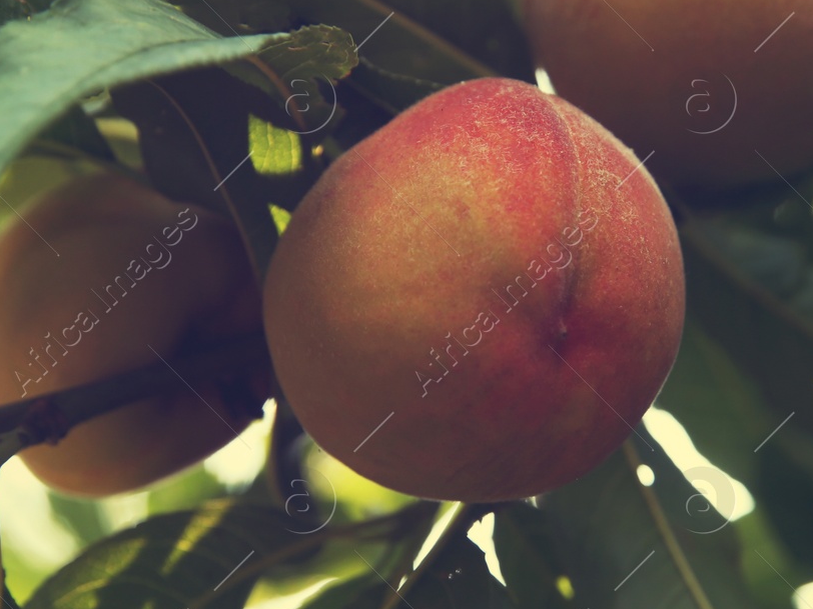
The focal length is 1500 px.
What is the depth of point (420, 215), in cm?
23.7
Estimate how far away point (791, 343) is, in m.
0.354
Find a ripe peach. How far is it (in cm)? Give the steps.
Position in the image: (476, 297)
Edge pixels: (328, 450), (623, 146)
Span in pixels = sqrt((623 - 328)^2 + (450 - 146)^2) = 424 px
True span: about 6.8 cm
Depth = focal length * true span / span in pixels = 1500 * 6.8 / 424 = 24.1 cm
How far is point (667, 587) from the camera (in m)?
0.313
